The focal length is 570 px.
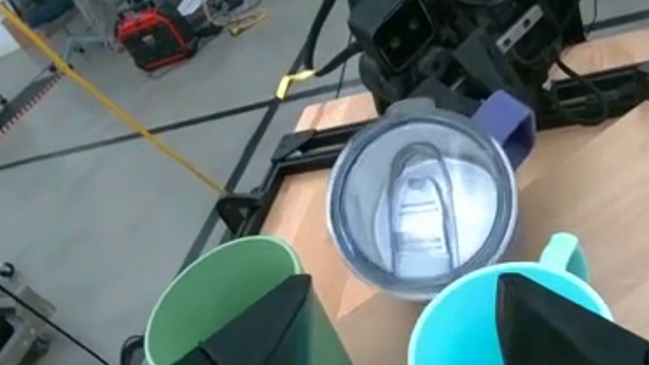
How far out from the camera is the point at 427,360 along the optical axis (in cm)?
25.2

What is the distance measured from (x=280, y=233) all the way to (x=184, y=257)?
1.844m

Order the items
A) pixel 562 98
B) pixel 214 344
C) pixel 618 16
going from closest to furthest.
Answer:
pixel 214 344 → pixel 562 98 → pixel 618 16

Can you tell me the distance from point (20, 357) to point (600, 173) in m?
2.426

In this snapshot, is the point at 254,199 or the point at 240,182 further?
the point at 240,182

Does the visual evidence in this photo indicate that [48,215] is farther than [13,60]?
No

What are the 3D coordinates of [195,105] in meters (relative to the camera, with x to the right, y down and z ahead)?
(-0.840, -0.500, 3.781)

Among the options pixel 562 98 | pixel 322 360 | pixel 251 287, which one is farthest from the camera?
pixel 562 98

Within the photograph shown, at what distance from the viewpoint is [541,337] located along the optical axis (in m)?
0.083

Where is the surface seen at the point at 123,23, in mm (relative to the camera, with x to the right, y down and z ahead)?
(-1572, -1245, 4577)

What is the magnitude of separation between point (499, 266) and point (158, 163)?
326.7 centimetres

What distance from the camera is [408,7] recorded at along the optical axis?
1.263ft

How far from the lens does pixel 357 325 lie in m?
0.390

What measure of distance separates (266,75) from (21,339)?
6.728ft

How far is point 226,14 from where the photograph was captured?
4904 millimetres

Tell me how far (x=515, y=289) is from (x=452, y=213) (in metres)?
0.193

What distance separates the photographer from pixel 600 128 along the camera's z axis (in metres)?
0.633

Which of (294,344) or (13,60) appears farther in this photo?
(13,60)

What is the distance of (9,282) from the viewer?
116.42 inches

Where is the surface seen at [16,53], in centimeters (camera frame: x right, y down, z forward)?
(-326.9, -137.3, 624.2)

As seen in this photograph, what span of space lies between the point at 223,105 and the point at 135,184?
28.35 inches

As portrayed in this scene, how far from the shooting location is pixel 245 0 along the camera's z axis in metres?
5.072

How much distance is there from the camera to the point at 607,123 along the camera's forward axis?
63.4 centimetres
